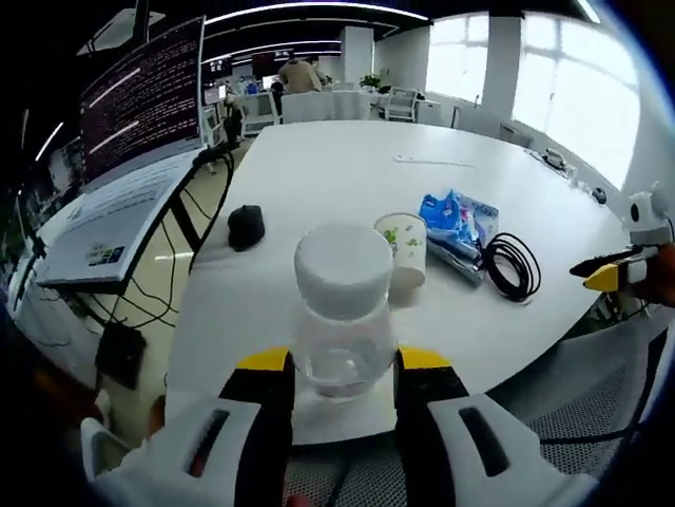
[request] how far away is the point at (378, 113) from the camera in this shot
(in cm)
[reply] 307.6
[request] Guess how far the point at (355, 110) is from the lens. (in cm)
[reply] 106.2
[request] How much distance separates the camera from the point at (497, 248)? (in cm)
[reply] 30.3
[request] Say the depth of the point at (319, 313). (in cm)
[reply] 7.3
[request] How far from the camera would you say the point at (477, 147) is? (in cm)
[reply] 82.7
